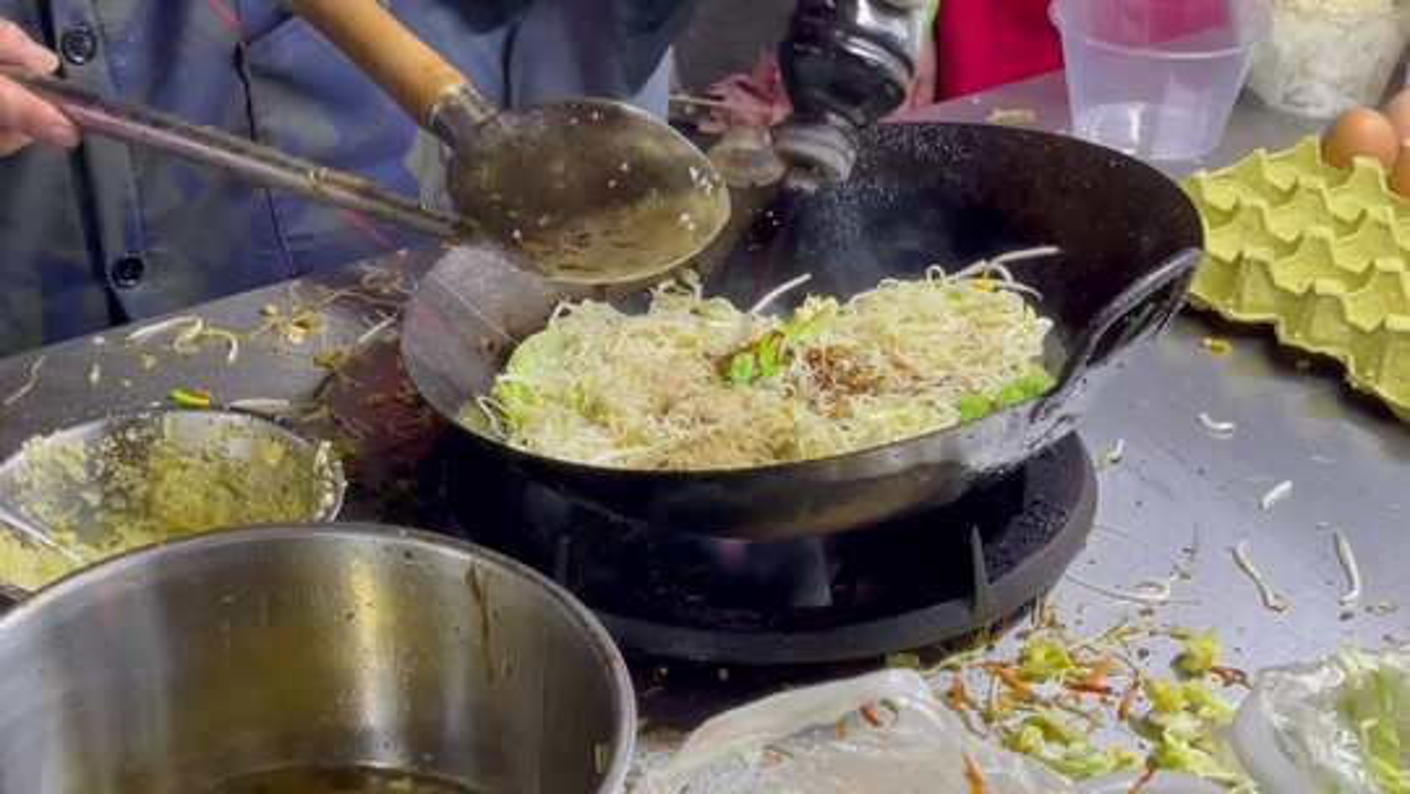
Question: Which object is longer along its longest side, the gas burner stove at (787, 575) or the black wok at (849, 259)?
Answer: black wok

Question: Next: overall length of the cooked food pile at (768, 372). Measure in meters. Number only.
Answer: 0.29

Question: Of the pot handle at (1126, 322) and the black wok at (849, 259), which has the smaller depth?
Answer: pot handle

